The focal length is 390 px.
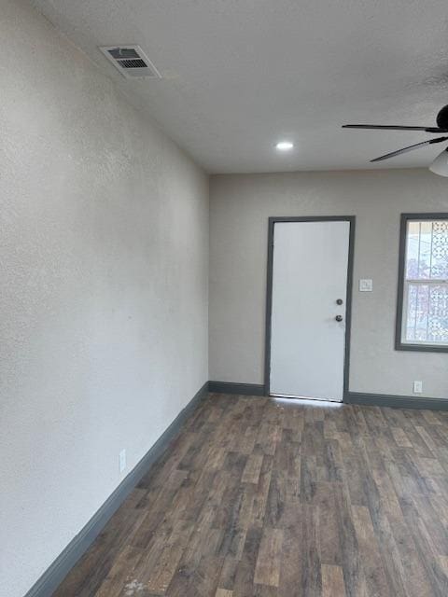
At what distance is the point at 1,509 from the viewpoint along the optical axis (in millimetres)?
1503

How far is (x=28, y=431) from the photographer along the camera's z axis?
64.4 inches

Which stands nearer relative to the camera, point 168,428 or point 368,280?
point 168,428

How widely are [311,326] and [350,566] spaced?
264 cm

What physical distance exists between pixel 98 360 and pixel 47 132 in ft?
3.86

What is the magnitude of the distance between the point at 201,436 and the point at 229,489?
33.7 inches

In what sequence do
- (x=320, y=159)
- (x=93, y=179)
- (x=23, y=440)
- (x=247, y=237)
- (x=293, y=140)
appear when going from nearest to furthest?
(x=23, y=440) < (x=93, y=179) < (x=293, y=140) < (x=320, y=159) < (x=247, y=237)

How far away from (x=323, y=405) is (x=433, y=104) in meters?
3.03

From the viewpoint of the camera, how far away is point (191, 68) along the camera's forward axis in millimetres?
2057

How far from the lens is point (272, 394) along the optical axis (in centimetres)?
455

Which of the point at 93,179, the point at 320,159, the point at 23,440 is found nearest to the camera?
the point at 23,440

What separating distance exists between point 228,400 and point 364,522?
2251 millimetres

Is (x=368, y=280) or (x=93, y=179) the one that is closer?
(x=93, y=179)

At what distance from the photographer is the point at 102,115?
216cm

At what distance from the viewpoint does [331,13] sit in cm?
158

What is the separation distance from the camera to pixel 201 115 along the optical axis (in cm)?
270

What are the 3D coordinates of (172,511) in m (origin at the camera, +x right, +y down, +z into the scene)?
(-0.32, 1.33, 2.41)

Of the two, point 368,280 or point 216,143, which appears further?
point 368,280

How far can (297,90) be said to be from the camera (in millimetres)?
2281

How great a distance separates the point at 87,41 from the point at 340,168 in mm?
2964

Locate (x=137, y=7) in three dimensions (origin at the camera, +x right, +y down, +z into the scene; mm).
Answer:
(-349, -1175, 1567)

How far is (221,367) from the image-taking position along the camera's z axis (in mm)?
4668

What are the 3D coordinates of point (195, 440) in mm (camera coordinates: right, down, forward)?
(-248, 1241, 3381)
